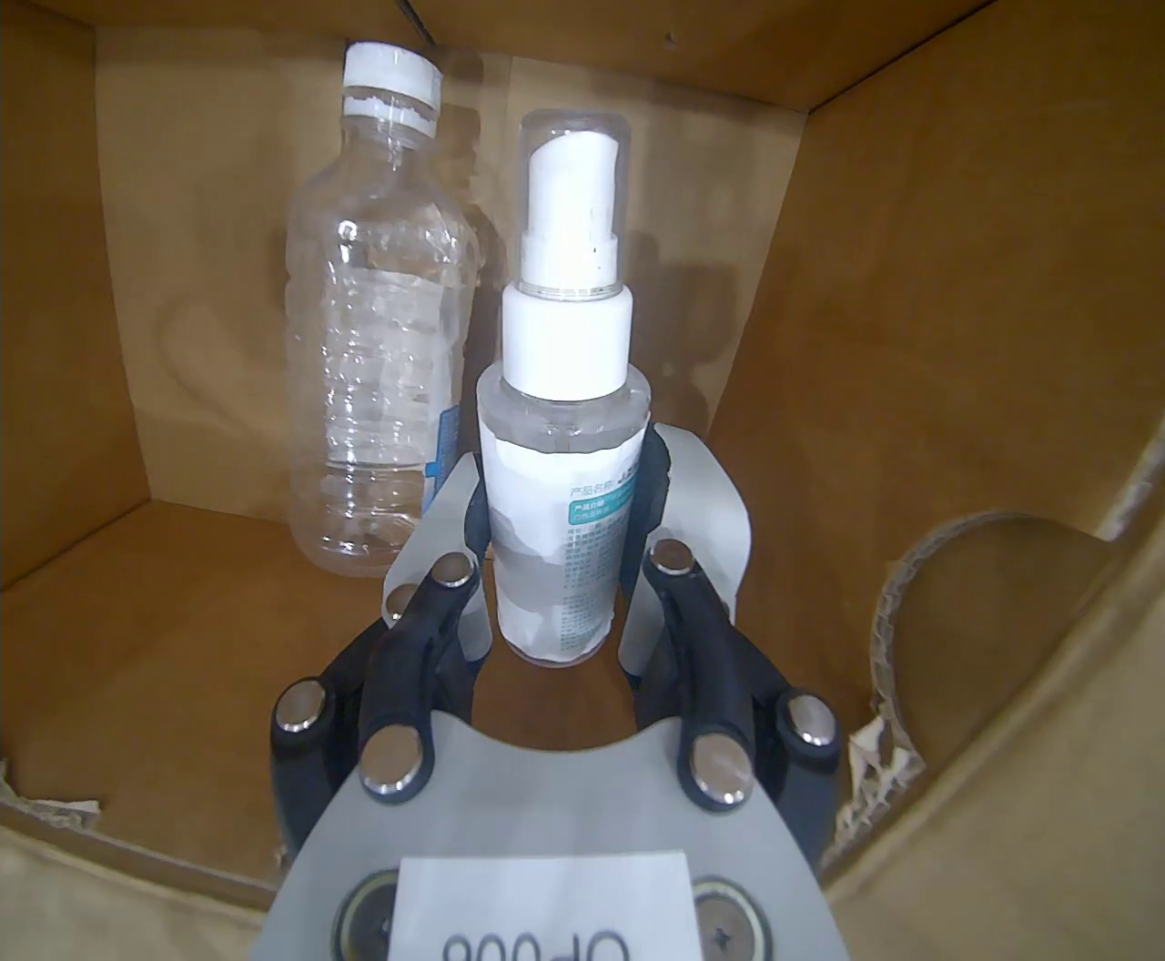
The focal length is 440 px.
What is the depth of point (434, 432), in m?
0.17
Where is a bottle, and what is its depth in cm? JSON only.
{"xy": [564, 401], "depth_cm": 9.0}
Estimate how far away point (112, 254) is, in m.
0.17
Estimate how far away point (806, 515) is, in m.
0.12
